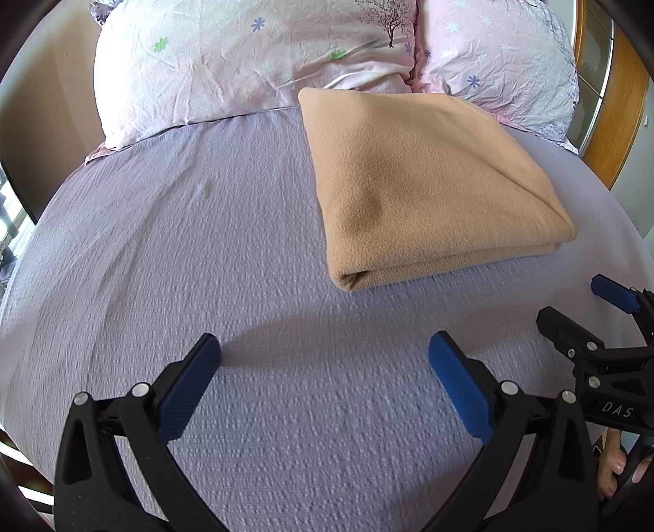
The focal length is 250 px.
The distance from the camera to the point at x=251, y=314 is 11.9 cm.
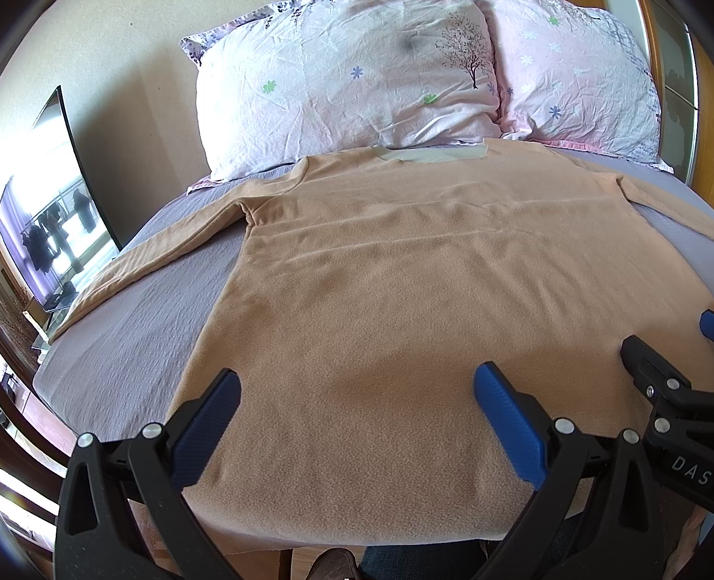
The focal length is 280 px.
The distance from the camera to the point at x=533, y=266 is 15.4 cm.
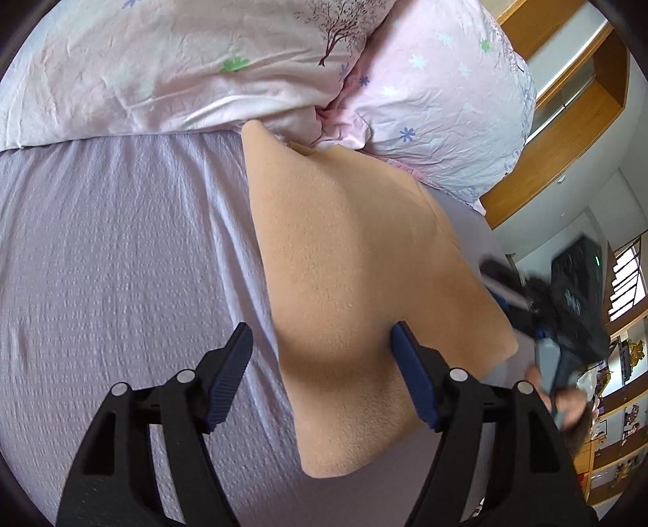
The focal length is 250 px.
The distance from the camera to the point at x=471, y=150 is 32.3 cm.
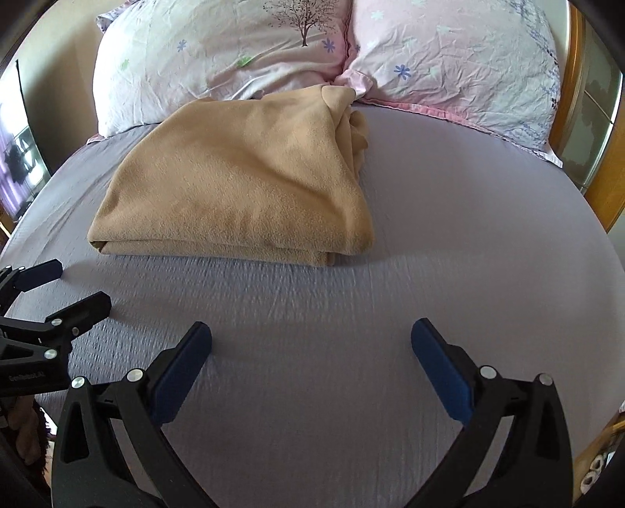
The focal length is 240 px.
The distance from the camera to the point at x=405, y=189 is 19.3 cm.
